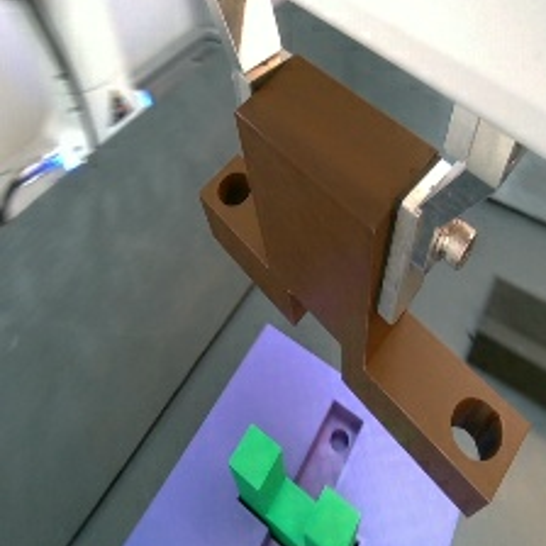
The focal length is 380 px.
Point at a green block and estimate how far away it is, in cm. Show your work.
Position in the image: (332, 527)
Endpoints: (306, 527), (351, 543)
Apparent span = √((351 − 306)² + (543 − 527)²) = 48 px
Physical span ≈ 3.3 cm
Depth = focal length × physical span / apparent span = 380 × 3.3 / 48 = 26.1 cm
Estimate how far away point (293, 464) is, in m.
0.348
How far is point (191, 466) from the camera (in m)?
0.350
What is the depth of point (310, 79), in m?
0.144
